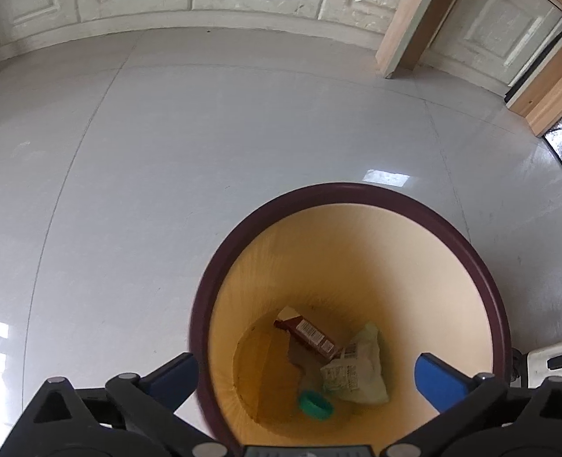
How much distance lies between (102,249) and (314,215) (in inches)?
14.71

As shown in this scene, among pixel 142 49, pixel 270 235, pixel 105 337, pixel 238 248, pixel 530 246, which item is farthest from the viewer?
pixel 142 49

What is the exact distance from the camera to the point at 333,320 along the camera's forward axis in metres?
0.429

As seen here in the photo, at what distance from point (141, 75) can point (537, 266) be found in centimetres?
103.2

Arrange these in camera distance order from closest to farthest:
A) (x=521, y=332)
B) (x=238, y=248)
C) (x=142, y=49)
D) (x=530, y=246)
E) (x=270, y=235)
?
(x=238, y=248), (x=270, y=235), (x=521, y=332), (x=530, y=246), (x=142, y=49)

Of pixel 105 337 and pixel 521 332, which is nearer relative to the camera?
pixel 105 337

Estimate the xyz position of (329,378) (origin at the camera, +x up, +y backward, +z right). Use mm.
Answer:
(-191, -386, 61)

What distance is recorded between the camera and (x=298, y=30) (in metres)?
0.830

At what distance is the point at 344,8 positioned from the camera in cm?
75.2

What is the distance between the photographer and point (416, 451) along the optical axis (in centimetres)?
5.0

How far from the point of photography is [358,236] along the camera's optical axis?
0.977ft

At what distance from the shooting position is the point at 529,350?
48.8 centimetres

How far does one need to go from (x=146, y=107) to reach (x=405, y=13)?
656 millimetres

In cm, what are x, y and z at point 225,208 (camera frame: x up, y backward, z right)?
(3.4, -53.3, -9.1)

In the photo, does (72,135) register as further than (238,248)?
Yes

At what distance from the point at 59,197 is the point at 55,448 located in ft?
1.932

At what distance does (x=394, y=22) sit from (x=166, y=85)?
0.601 m

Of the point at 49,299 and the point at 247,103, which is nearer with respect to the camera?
the point at 49,299

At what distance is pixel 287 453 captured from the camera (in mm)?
55

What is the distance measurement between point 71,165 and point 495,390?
2.255 feet

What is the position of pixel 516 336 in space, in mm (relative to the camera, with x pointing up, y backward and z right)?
(-196, -499, 466)

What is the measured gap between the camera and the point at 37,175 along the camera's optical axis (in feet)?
1.697

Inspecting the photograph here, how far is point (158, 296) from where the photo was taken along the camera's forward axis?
1.468ft
